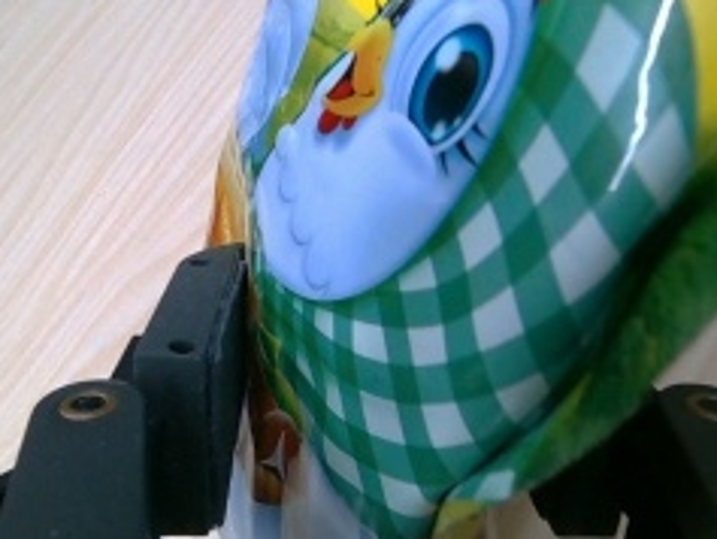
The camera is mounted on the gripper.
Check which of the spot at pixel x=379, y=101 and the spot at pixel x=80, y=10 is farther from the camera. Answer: The spot at pixel x=80, y=10
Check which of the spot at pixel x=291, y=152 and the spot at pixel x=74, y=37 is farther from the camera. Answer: The spot at pixel x=74, y=37
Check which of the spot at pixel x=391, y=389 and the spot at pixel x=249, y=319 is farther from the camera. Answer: The spot at pixel x=249, y=319
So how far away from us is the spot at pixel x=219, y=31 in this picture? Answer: 27.4 centimeters
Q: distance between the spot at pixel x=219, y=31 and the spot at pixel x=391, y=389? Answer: 24.5 centimeters
